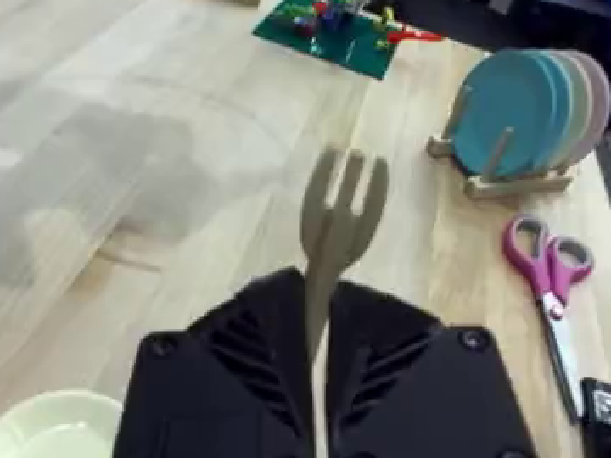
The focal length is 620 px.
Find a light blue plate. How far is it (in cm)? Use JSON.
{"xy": [511, 99], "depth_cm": 54.5}
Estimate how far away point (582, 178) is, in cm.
64.6
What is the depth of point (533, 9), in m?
1.38
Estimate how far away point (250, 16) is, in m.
0.74
